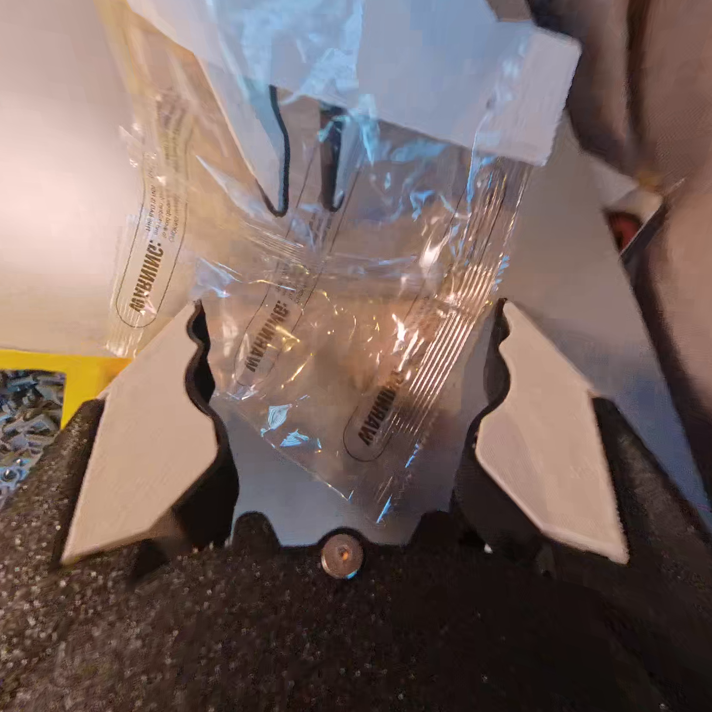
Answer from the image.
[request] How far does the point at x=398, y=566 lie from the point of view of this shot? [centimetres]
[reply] 5.3
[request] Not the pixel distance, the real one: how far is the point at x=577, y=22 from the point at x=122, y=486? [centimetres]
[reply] 22.3
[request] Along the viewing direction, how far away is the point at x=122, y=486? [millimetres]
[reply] 67
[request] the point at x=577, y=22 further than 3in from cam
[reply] Yes.
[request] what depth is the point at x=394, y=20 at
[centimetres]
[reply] 9.9
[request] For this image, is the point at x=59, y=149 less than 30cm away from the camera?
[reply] Yes.
